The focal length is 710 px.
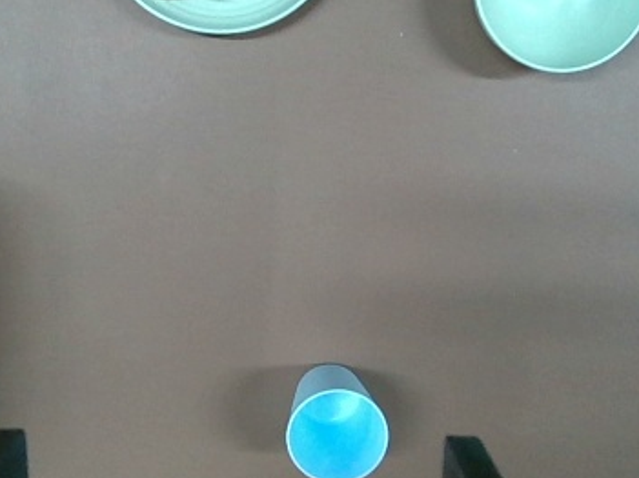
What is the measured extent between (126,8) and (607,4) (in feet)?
1.245

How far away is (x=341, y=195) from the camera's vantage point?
59.4 cm

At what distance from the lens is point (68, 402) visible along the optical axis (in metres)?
0.610

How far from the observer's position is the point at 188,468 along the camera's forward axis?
62.8cm

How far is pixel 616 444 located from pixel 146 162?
0.481 meters

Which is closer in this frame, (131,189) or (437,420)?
(131,189)

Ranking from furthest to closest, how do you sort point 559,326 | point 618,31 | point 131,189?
point 559,326 → point 131,189 → point 618,31

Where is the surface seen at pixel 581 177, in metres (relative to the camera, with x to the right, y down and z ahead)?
(0.220, -0.053, 0.604)

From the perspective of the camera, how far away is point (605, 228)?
61.3 cm

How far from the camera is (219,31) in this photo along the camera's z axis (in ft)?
1.791

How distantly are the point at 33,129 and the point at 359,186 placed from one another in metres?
0.275

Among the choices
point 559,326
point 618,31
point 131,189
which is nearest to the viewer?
point 618,31

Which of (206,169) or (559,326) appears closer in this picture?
(206,169)

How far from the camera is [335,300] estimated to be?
0.610m

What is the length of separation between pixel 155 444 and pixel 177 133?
0.274 meters

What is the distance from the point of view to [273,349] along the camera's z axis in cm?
61.4

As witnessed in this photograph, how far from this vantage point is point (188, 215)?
58.9 cm

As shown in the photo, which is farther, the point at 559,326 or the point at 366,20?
the point at 559,326

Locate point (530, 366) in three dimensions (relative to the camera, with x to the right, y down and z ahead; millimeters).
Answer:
(183, 110, 631)

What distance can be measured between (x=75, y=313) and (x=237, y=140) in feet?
0.668

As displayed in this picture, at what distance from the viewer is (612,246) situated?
616mm

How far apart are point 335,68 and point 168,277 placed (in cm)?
22.5

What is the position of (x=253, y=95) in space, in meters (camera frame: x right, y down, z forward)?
(-0.054, -0.119, 0.575)
